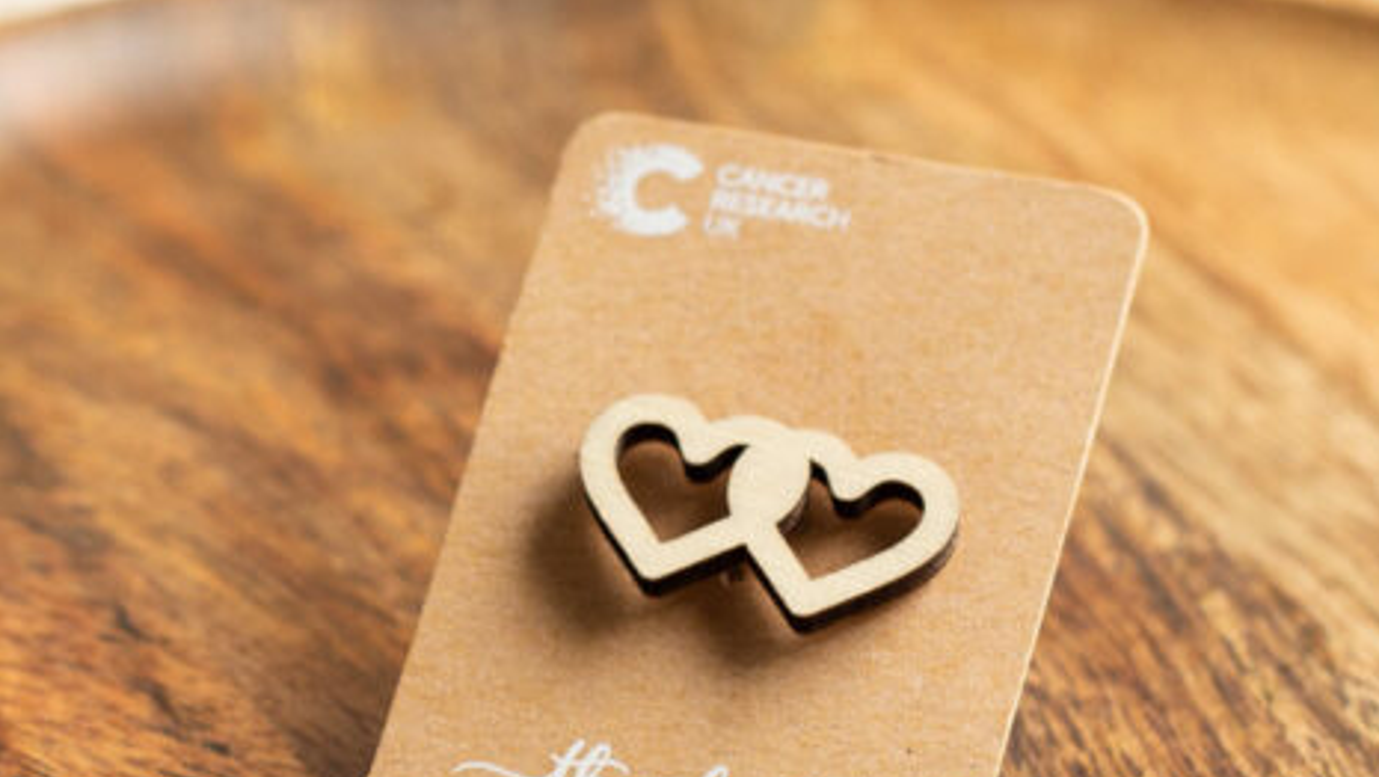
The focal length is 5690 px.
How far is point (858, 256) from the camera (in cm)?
50.5
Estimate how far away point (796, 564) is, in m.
0.49
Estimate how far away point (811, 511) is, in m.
0.50
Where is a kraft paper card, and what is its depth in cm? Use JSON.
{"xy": [751, 556], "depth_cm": 49.0}
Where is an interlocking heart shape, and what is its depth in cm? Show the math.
Pixel: (763, 505)
Endpoints: (579, 464), (953, 544)
Size in pixels = sqrt((953 - 579)^2 + (544 - 464)^2) = 382 px
Actual size ≈ 3.3 cm
Depth = focal length * actual size / size in pixels = 5690 * 3.3 / 382 = 49.2 cm
